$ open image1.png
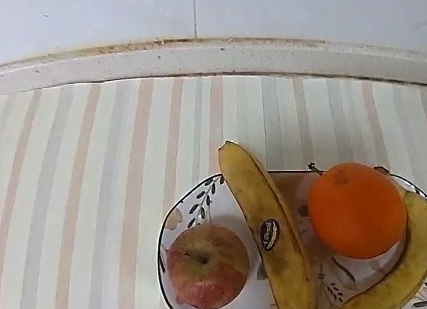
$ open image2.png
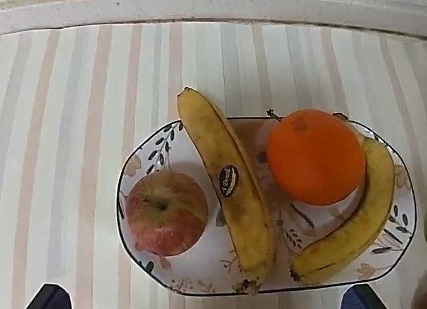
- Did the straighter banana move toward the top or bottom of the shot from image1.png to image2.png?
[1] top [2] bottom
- 1
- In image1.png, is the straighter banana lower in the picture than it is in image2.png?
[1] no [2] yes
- 2
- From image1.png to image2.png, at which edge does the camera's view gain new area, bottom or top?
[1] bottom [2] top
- 1
